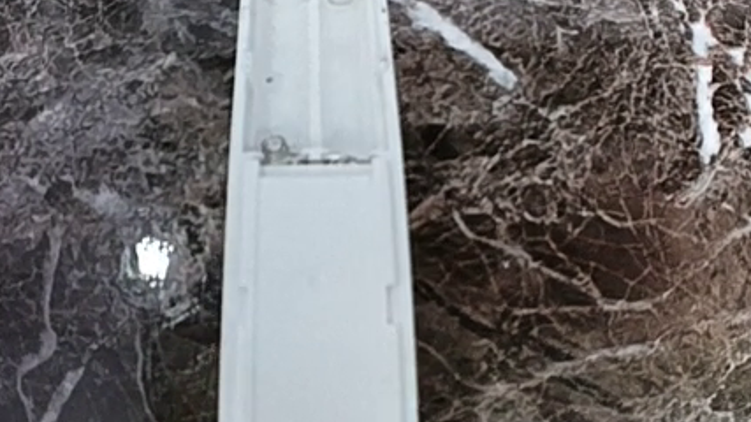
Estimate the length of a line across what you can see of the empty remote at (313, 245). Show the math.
Actual size: about 2.8 cm
Edges: (226, 247), (409, 243)
Size in the image = sqrt((409 - 226)^2 + (247 - 243)^2) = 183 px
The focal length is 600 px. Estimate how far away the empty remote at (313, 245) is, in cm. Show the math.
Depth = focal length * actual size / size in the image = 600 * 2.8 / 183 = 9.2 cm
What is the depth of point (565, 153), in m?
0.130
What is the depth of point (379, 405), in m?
0.081
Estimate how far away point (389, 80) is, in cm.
10.9
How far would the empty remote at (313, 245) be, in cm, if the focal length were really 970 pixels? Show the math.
Depth = focal length * actual size / size in the image = 970 * 2.8 / 183 = 14.8 cm
